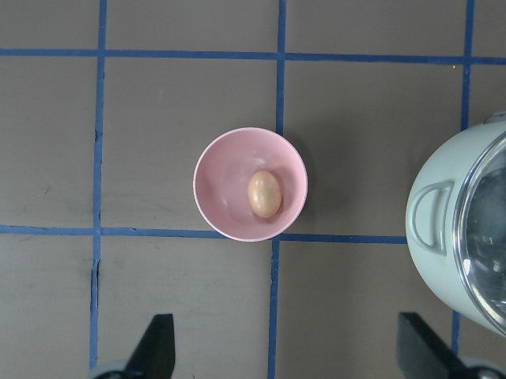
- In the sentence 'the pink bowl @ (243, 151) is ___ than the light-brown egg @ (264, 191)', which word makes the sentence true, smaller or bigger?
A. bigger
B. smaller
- A
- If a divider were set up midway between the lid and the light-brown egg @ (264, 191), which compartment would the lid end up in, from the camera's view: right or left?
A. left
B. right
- B
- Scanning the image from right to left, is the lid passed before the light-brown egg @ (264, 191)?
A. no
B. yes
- B
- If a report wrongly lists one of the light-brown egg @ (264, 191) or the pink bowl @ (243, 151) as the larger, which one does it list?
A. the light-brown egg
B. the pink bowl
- A
